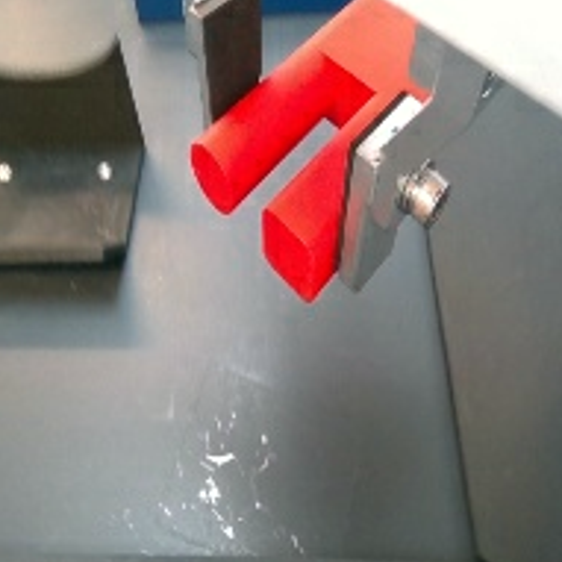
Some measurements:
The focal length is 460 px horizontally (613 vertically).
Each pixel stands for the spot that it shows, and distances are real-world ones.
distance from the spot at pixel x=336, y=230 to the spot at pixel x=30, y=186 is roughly 290 millimeters
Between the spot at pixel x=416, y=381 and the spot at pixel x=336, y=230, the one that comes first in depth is the spot at pixel x=336, y=230.
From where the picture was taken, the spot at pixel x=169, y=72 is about 393 millimeters away.
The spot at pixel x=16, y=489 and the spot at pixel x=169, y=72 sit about 270 millimeters from each other.
